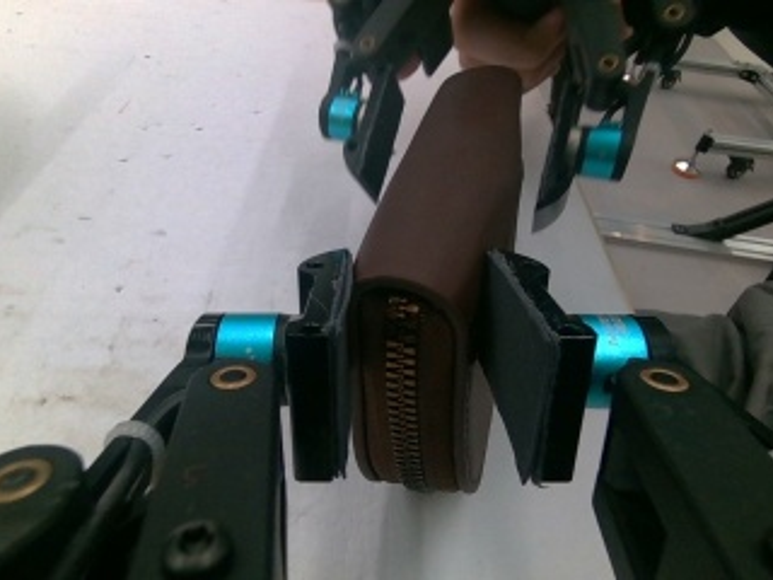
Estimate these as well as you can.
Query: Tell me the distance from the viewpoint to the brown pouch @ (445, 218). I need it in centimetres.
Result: I'd say 10.7 centimetres.
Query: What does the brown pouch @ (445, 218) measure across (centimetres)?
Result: Looks like 2.4 centimetres.
